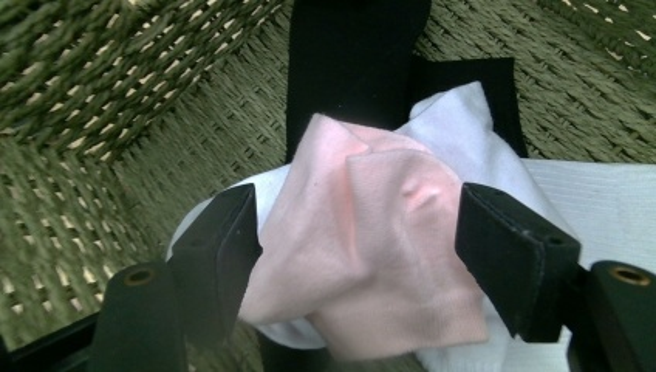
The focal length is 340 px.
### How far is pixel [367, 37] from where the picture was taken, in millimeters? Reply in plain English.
173mm from the camera.

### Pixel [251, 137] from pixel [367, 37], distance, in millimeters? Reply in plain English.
Roughly 84mm.

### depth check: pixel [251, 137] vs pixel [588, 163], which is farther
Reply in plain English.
Pixel [251, 137] is further.

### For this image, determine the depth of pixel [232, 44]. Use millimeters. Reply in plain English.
199mm or so.

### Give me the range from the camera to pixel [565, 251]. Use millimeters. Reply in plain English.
Close to 64mm.

